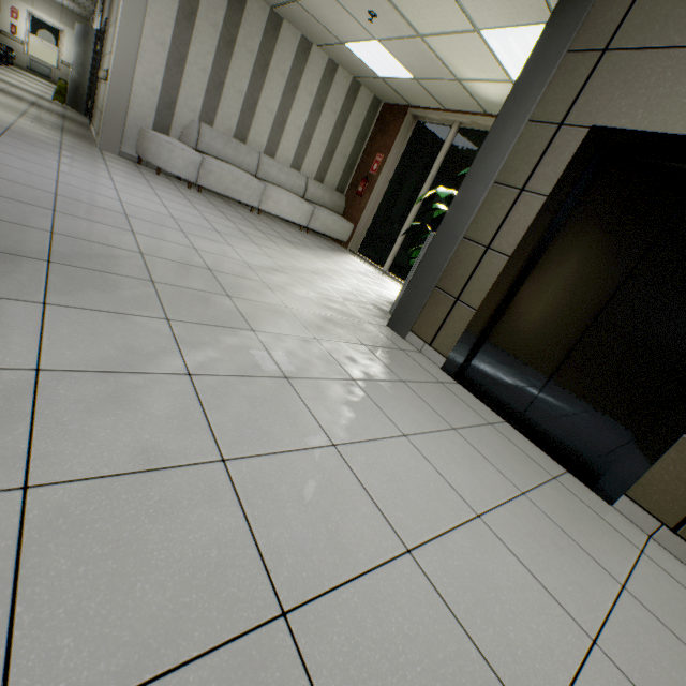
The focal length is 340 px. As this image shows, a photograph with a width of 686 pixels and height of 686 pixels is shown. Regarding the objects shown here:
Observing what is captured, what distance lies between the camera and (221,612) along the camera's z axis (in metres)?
0.79

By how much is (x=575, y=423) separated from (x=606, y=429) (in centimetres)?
18

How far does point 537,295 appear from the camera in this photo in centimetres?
273

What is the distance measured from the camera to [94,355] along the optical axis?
1.36 metres

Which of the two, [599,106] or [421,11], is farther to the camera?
[421,11]

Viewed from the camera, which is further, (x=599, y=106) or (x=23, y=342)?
(x=599, y=106)

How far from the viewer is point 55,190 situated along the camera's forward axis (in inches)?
115

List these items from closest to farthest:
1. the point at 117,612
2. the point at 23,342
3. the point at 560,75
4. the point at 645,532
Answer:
the point at 117,612 → the point at 23,342 → the point at 645,532 → the point at 560,75

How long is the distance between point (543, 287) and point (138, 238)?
10.7ft

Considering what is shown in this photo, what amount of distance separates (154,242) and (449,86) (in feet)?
18.2

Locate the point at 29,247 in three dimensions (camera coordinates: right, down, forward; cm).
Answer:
(-173, -53, 189)

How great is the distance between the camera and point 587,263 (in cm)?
250

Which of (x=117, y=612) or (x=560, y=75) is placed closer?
(x=117, y=612)

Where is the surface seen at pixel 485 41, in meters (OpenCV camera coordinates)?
(1.73, -3.68, 4.18)

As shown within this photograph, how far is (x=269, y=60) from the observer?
21.1ft

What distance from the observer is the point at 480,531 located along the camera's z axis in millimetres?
1428

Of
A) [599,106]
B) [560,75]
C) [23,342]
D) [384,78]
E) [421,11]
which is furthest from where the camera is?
[384,78]

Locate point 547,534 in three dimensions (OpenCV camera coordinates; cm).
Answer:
(96, 90, 161)

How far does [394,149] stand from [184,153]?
438 cm

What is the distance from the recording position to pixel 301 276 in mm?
4023

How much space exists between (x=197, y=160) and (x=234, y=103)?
1560 mm

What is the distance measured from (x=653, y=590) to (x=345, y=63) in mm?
8619

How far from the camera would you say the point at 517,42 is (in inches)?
154
